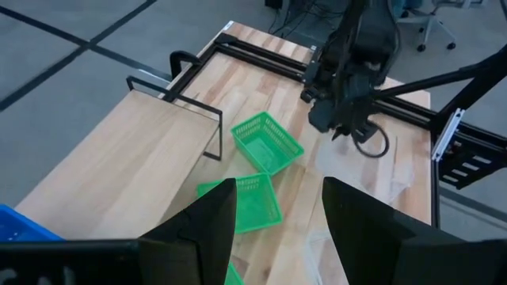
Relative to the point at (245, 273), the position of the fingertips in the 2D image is higher.
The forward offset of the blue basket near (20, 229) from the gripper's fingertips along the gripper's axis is 173 millimeters.
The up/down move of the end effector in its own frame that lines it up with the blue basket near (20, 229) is 160 millimeters down.
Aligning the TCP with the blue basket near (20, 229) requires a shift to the left.
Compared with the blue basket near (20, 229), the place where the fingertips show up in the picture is higher.
